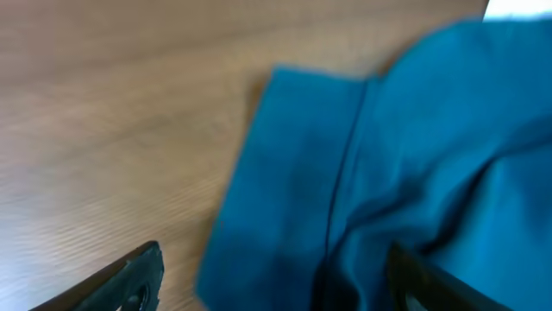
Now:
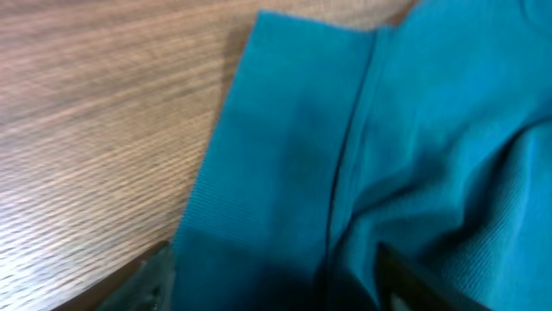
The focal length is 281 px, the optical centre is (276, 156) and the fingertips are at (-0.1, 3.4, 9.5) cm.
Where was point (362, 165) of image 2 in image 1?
[354, 188]
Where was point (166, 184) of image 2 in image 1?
[201, 198]
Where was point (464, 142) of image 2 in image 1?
[440, 169]
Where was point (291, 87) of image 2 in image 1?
[297, 124]
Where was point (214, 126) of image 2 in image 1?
[238, 154]
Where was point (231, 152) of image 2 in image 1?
[250, 174]
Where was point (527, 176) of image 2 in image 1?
[492, 199]
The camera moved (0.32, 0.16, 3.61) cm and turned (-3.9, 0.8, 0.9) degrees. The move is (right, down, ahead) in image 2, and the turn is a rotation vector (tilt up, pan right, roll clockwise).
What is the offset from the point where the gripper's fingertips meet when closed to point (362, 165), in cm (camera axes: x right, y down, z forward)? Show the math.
Same point in image 1: (354, 188)
Lens distortion: small
Corrected for the turn = (354, 188) rotated by (3.9, -0.8, -0.9) degrees = (350, 167)
Disparity in x = 350 - 362 = -12 px
Pixels from centre = 350 - 276 = 74 px
Depth = (focal length * move right - pixels from centre * move ahead) / disparity = (281 * 0.32 - 74 * 3.61) / (-12) = (89.92 - 267.14) / (-12) = -177.22 / (-12) = 14.8 cm
Right of the camera = (x - centre x) * depth / focal length = (362 - 276) * 14.8 / 281 = 4.5 cm
Down from the camera = (y - centre y) * depth / focal length = (165 - 156) * 14.8 / 281 = 0.5 cm
Offset = (right, down, depth) - fingertips = (4.5, 0.5, 14.8) - (-0.1, 3.4, 9.5) = (4.6, -2.9, 5.3) cm
Would the fingertips close on that exact spot? no
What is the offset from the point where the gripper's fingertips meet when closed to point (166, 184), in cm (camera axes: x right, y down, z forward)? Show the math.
Same point in image 1: (201, 198)
Lens distortion: small
Corrected for the turn = (201, 198) rotated by (3.9, -0.8, -0.9) degrees = (198, 180)
Disparity in x = 198 - 166 = 32 px
Pixels from centre = 198 - 276 = -78 px
Depth = (focal length * move right - pixels from centre * move ahead) / disparity = (281 * 0.32 - (-78) * 3.61) / 32 = (89.92 - (-281.58)) / 32 = 371.5 / 32 = 11.6 cm
Right of the camera = (x - centre x) * depth / focal length = (166 - 276) * 11.6 / 281 = -4.5 cm
Down from the camera = (y - centre y) * depth / focal length = (184 - 156) * 11.6 / 281 = 1.2 cm
Offset = (right, down, depth) - fingertips = (-4.5, 1.2, 11.6) - (-0.1, 3.4, 9.5) = (-4.4, -2.2, 2.1) cm
Would the fingertips close on that exact spot? no
